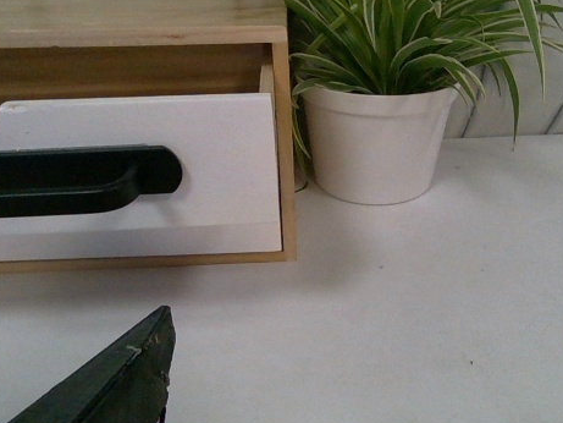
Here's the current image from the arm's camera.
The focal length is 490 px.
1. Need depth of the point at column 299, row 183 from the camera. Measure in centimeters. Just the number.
57.5
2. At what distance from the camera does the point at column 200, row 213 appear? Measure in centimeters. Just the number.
29.0
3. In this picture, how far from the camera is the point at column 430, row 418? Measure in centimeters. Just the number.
30.1
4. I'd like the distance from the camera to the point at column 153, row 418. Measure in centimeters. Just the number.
9.2
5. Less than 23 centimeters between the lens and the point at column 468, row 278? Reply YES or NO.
NO
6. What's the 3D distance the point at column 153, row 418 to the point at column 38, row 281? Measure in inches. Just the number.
15.9
